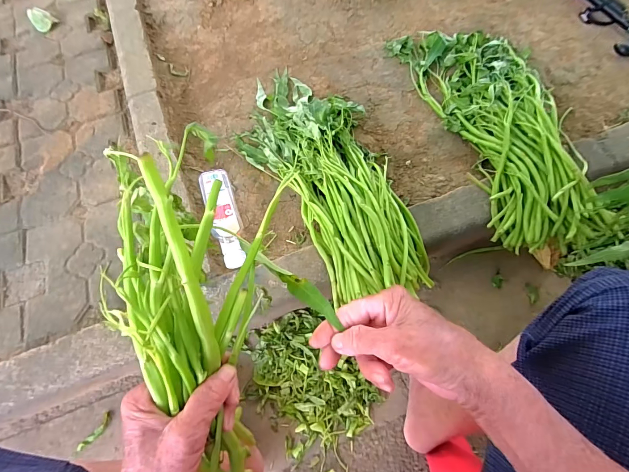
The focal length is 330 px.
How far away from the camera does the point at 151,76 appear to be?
0.821m

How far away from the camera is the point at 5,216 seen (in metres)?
0.715

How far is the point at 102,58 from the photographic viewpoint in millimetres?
903

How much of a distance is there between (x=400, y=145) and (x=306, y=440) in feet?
2.075

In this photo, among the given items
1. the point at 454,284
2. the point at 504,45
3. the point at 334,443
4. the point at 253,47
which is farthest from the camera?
the point at 253,47

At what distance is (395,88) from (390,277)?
51.9cm

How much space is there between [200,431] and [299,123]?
24.05 inches

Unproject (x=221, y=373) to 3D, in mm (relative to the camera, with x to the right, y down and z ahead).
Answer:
(-72, 106, 254)

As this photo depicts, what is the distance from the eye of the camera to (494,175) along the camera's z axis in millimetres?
647

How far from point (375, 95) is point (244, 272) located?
691 mm

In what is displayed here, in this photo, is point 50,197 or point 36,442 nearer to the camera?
point 36,442

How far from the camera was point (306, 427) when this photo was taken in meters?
0.612

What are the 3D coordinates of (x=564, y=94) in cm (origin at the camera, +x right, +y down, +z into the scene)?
(61.1, -34.4, 80.2)

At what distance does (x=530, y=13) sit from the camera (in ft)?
2.981

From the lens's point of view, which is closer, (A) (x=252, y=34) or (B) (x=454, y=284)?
(B) (x=454, y=284)

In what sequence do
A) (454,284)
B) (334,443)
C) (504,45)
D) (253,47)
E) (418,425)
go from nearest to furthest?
(418,425), (334,443), (454,284), (504,45), (253,47)

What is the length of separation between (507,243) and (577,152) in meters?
0.258

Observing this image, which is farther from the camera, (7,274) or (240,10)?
(240,10)

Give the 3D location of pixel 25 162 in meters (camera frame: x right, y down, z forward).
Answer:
(-0.679, -0.174, 0.772)

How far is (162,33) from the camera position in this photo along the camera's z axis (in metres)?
0.929

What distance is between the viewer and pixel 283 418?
621 millimetres

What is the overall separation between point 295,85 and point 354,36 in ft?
0.776

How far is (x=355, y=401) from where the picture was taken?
0.621 m
